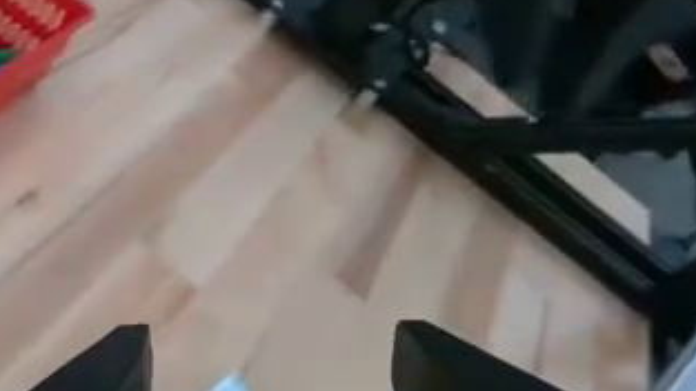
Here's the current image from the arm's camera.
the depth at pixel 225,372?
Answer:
36.8 cm.
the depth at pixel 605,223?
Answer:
68.5 cm.
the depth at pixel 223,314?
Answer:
39.1 cm.
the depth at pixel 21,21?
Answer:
40.7 cm.
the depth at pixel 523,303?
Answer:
57.3 cm.
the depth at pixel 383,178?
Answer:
57.2 cm.
